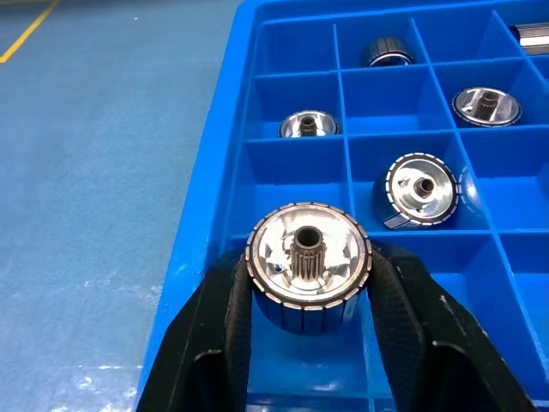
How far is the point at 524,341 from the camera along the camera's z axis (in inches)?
4.22

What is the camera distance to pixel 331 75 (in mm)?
195

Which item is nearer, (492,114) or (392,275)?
(392,275)

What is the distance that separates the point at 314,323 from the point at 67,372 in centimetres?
14.5

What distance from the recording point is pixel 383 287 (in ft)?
0.278

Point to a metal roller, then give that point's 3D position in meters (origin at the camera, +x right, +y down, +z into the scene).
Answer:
(308, 265), at (0.009, 0.015, 0.092)

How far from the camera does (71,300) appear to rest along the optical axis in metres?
0.191

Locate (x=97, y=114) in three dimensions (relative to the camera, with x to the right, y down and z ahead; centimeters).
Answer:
(-15.9, -8.5, 29.9)

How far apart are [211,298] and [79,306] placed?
5.97 inches

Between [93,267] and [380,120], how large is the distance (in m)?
0.200

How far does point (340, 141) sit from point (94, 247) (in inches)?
6.40

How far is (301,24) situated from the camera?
0.213 meters

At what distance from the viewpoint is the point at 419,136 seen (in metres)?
0.169

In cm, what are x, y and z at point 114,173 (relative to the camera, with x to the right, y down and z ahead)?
(-11.9, -2.7, 25.0)

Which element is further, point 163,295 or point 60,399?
point 60,399

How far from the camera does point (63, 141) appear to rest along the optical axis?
0.923 ft

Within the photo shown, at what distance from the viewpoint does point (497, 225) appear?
0.174 m

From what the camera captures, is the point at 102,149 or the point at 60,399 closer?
the point at 60,399
